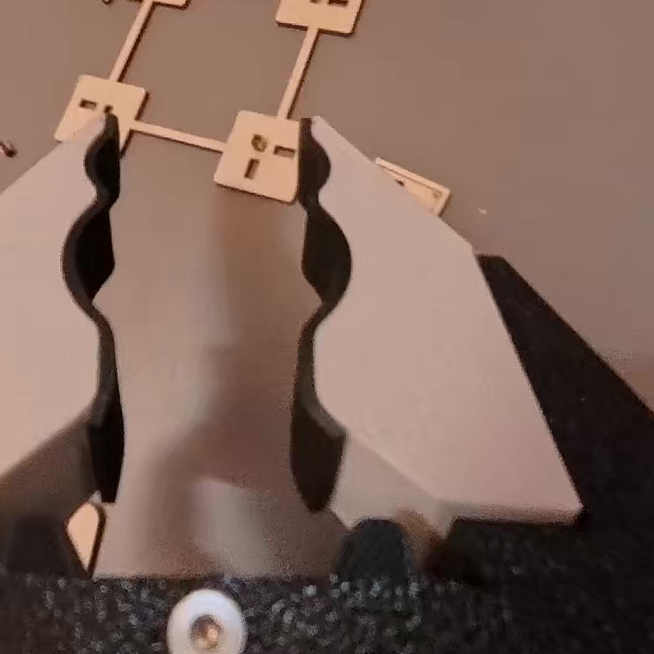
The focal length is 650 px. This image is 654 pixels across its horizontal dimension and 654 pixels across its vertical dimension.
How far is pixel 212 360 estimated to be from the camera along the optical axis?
0.18 meters

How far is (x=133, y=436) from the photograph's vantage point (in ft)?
0.59

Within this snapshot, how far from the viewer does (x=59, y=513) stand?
0.237 ft

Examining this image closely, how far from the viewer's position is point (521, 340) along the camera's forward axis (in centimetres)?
8.9

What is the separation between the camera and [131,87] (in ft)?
0.64
